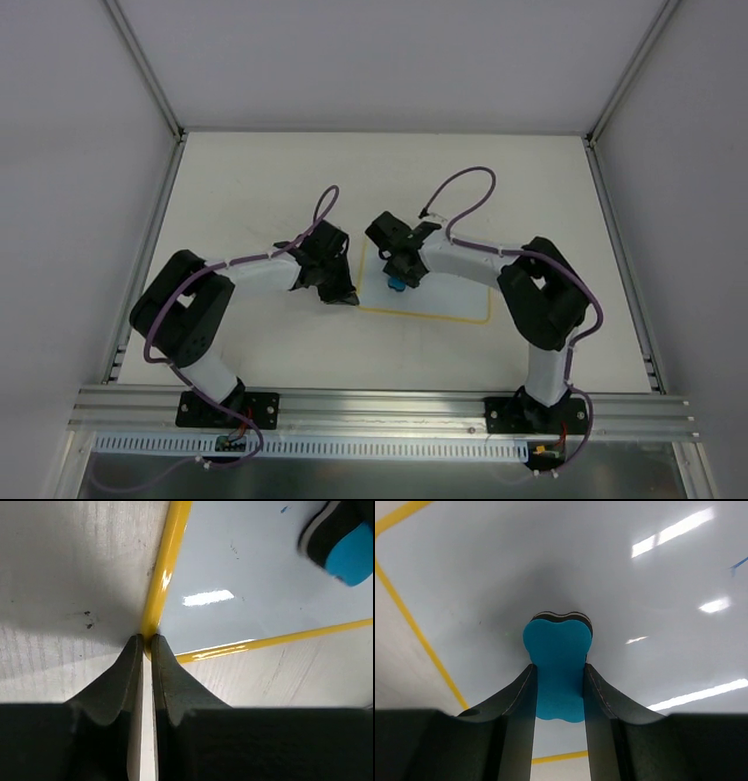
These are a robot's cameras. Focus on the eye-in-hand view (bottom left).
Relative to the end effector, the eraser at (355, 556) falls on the right.
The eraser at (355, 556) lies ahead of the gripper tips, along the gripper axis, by three centimetres.
